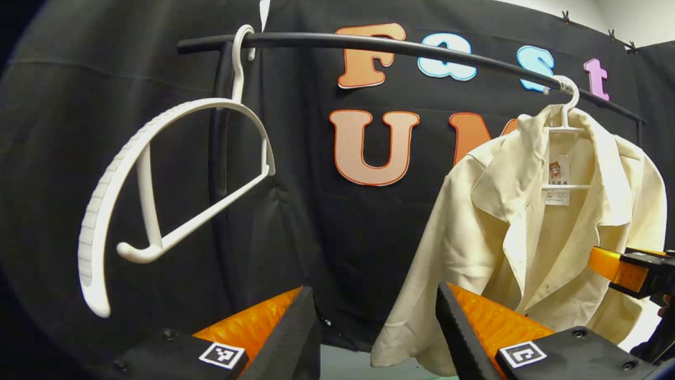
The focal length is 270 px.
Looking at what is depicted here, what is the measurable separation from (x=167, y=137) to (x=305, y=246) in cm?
80.2

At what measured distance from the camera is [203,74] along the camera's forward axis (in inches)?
25.66

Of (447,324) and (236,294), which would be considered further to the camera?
(236,294)

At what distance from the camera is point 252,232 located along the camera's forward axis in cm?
95.4

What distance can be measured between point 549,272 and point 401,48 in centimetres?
45.6

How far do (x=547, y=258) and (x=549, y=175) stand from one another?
16.5cm

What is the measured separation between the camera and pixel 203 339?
7.8 centimetres

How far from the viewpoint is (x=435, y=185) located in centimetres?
96.1

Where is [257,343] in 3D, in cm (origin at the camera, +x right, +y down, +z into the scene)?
(-3.4, 7.0, 8.5)

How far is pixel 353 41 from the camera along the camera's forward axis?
24.3cm

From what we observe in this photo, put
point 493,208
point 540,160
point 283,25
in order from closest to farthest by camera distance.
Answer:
1. point 540,160
2. point 493,208
3. point 283,25

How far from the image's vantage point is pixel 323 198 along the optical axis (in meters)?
1.127

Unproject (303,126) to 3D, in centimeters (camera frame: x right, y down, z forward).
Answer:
(-15.0, -30.5, 109.6)

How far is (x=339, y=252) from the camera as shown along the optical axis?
1160 mm

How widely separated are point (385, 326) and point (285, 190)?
2.525ft

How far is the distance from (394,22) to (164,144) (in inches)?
40.03

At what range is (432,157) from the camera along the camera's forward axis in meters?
0.940

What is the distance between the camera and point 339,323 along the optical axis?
4.128 ft

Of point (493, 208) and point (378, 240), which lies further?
point (378, 240)

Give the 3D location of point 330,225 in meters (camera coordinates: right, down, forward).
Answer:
(-0.035, 0.176, 1.143)

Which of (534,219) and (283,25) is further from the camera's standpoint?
(283,25)

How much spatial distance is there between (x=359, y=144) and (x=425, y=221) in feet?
1.428

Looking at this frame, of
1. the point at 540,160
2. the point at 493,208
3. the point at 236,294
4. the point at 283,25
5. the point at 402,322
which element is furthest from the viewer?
the point at 283,25
